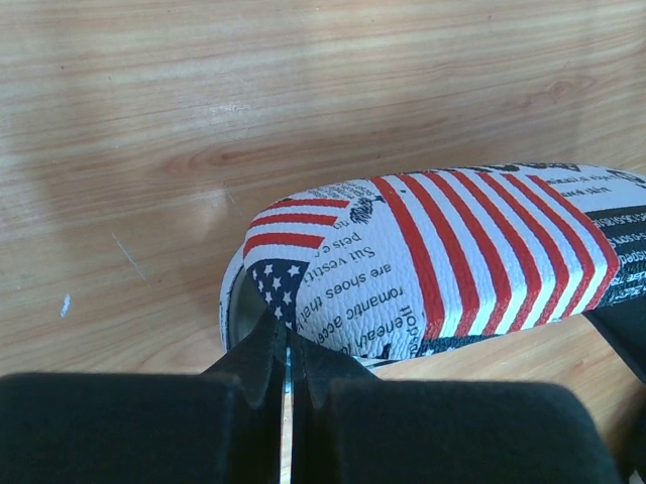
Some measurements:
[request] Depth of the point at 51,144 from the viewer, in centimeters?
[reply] 10.5
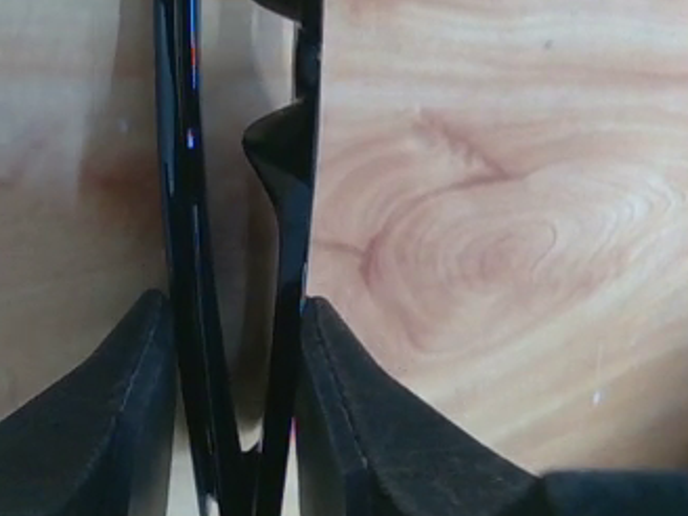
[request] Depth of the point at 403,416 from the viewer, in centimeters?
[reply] 9.5
